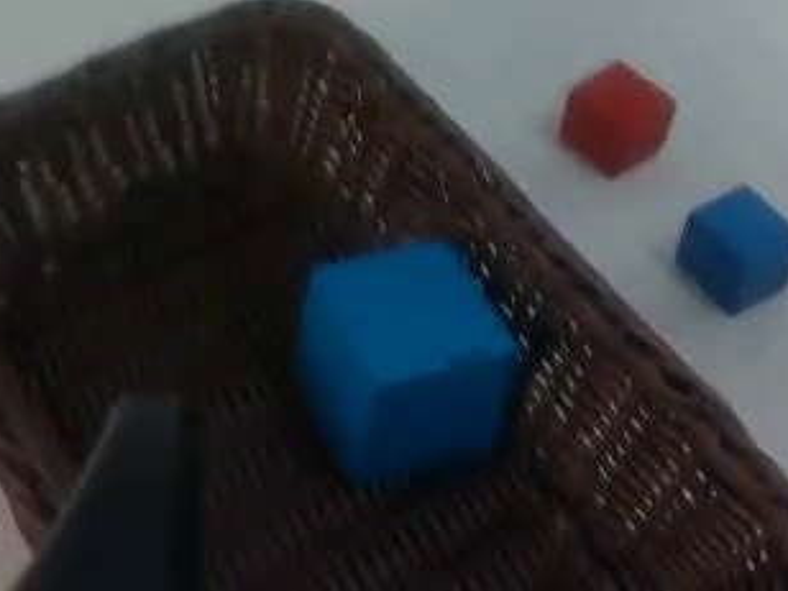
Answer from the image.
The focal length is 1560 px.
<question>Which half, top or bottom, does the basket weave occupy after the frame is given a three-quarter turn clockwise?</question>
<answer>bottom</answer>
<question>Printed on a clear overhead transparency and flipped over, which side of the small blue block at 410,359 would the basket weave show up on, left or right?</question>
<answer>right</answer>
<question>Which item needs a wide doorway for the arm to carry it through, the small blue block at 410,359 or the red block at 615,116?</question>
<answer>the small blue block</answer>
<question>Which side of the red block at 615,116 is the midpoint between the small blue block at 410,359 and the red block at 615,116, right or left?</question>
<answer>left</answer>
